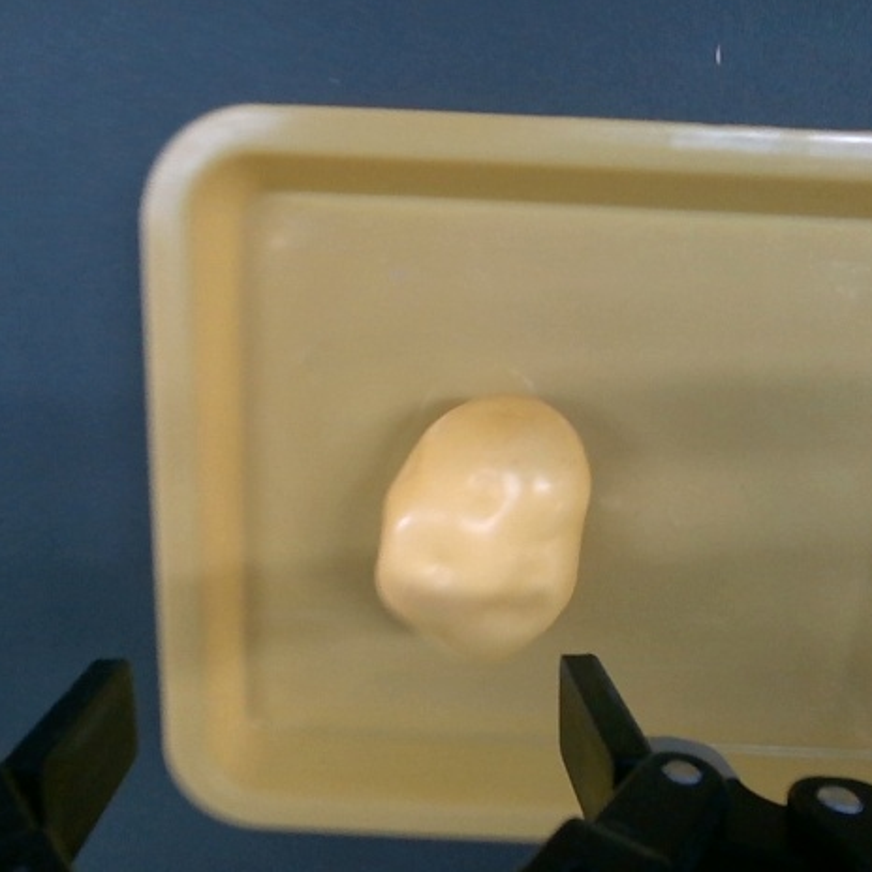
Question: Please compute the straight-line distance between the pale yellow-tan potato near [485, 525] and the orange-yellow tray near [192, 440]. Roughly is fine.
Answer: 10 cm

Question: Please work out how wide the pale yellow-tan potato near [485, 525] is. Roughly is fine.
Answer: 7 cm

